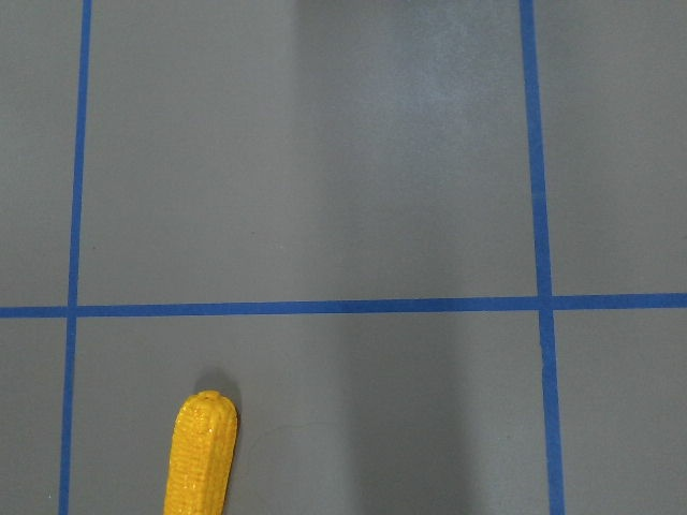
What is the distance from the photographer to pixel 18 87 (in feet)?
1.479

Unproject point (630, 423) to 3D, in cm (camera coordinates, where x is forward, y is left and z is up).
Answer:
(33.4, -19.4, -11.3)

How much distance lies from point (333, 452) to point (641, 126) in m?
0.323

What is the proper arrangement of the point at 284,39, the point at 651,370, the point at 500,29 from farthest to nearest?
the point at 284,39
the point at 500,29
the point at 651,370

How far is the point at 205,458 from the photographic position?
0.357 metres

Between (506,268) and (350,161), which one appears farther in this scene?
(350,161)

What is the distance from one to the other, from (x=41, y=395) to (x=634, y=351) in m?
0.472

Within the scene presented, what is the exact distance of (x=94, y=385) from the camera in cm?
41.7

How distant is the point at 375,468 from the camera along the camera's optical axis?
367mm

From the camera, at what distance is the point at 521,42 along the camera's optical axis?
1.195 ft

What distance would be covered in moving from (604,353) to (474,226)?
0.406 feet

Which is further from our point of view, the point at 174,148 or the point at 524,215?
the point at 174,148

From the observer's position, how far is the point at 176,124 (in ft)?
1.366

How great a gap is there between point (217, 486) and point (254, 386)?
0.076 meters

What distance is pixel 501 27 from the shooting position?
0.368 m

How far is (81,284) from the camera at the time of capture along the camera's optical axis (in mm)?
425

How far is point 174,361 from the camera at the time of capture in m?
0.404

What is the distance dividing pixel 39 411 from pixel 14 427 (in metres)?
0.029

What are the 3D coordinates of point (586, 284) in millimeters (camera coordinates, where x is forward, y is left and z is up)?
(345, -170, -20)

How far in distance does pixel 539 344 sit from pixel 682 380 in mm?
93

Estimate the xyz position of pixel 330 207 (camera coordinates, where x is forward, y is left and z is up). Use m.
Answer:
(0.386, 0.011, 0.038)

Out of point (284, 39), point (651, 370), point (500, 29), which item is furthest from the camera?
point (284, 39)
